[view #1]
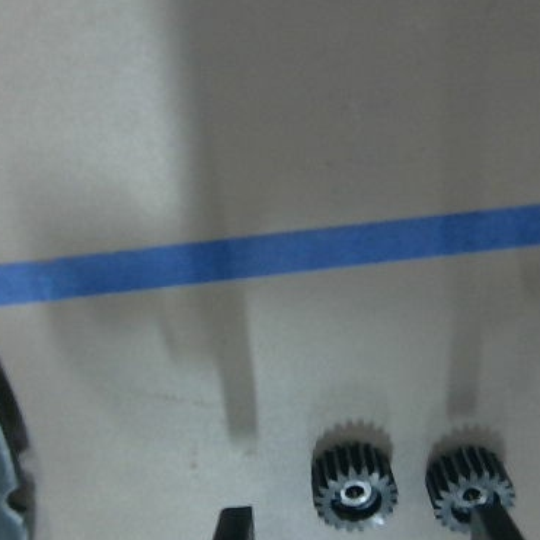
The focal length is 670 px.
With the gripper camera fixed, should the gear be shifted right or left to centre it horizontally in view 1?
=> Left.
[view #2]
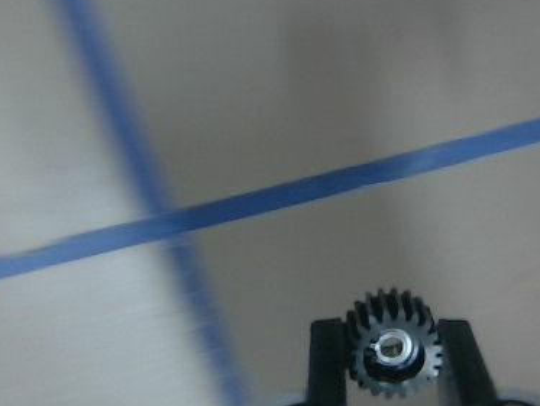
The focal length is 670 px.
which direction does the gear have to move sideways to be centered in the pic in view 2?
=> Left.
